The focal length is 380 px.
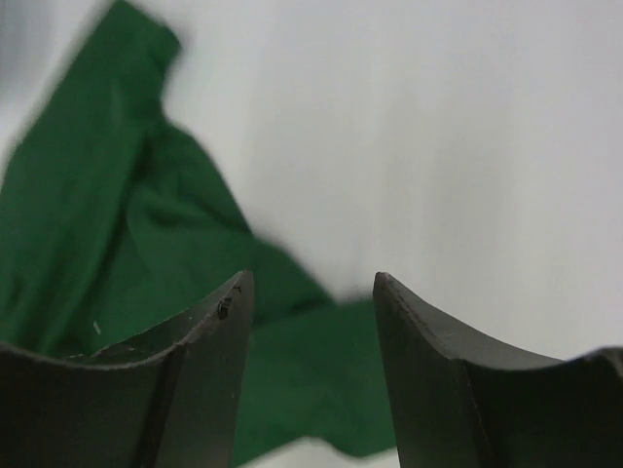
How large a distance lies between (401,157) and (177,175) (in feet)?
0.739

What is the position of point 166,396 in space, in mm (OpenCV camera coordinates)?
(-26, 27, 65)

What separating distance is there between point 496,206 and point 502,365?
0.312 metres

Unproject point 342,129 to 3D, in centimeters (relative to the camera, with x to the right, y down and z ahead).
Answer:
(2.6, -10.5, 37.4)

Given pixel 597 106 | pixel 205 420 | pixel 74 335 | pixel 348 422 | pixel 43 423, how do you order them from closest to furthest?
pixel 43 423 < pixel 205 420 < pixel 348 422 < pixel 597 106 < pixel 74 335

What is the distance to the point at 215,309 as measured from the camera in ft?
0.342

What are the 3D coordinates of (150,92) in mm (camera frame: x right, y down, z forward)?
(-172, -150, 393)

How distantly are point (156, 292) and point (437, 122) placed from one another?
1.060 feet

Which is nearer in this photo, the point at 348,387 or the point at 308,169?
the point at 348,387

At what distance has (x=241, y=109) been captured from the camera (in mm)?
394

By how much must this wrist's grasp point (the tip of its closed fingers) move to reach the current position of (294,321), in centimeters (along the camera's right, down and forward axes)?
(-1.7, 5.5, 17.3)

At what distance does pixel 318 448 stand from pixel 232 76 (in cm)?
37.9

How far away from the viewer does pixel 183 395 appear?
0.237 ft

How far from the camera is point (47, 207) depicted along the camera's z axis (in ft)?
1.355

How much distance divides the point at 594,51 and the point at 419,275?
260 millimetres

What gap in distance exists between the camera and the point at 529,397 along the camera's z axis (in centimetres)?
4.7

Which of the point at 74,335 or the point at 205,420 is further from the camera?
the point at 74,335

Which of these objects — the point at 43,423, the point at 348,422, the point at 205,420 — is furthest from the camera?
the point at 348,422

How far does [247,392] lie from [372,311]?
0.132 metres

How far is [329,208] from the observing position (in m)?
0.366

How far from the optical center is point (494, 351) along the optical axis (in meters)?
0.074

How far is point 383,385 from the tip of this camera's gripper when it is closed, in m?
0.192

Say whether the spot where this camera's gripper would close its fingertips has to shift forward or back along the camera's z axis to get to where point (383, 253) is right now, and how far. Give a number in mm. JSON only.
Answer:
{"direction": "forward", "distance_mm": 204}

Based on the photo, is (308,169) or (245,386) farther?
(308,169)

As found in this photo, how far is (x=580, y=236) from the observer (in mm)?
327

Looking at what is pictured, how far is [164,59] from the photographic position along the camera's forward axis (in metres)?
0.394

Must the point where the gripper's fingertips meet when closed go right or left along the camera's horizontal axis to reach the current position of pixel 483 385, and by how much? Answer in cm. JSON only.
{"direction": "right", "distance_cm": 2.5}
